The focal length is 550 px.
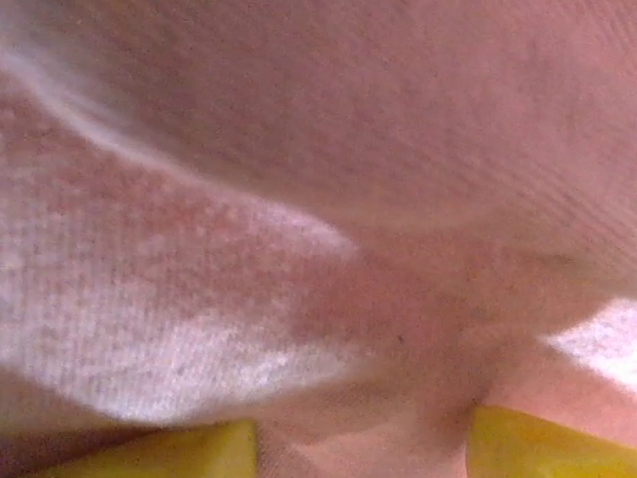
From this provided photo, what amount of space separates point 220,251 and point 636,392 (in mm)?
90

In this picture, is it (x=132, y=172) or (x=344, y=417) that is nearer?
(x=132, y=172)

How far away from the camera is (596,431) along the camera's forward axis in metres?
0.11

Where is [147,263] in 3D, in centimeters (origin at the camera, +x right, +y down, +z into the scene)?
(-2.1, 0.3, 6.8)

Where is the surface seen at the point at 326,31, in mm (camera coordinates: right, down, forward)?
(1, -24, 63)

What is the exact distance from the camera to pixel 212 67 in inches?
2.40

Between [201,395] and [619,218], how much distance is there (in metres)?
0.07

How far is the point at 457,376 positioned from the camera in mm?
92

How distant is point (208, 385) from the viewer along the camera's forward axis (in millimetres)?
76

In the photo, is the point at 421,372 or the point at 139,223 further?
the point at 421,372

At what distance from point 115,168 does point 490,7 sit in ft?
0.17

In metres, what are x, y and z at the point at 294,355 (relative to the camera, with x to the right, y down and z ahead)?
(-0.003, 0.016, 0.077)

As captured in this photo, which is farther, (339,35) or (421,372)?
(421,372)

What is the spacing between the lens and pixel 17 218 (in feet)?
0.21

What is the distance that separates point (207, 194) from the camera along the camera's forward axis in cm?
6.9

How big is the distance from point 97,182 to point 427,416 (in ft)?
0.21

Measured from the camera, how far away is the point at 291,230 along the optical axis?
7.4 centimetres

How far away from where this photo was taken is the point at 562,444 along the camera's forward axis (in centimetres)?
7.3

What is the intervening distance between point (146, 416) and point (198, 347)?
0.042 ft

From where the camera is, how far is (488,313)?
8.9 centimetres
